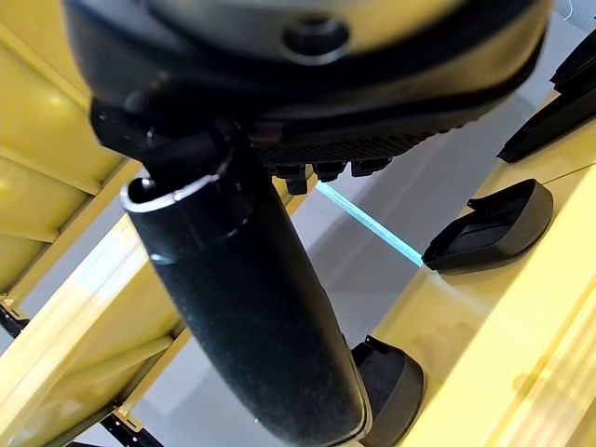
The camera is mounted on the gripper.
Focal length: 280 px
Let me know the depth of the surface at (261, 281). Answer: I'd estimate 5.6 centimetres.
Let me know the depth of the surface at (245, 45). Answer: I'd estimate 4.3 centimetres.
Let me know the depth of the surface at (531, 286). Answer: I'd estimate 31.4 centimetres.
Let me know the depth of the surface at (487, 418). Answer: I'd estimate 25.3 centimetres.
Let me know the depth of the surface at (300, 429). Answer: I'd estimate 7.3 centimetres.
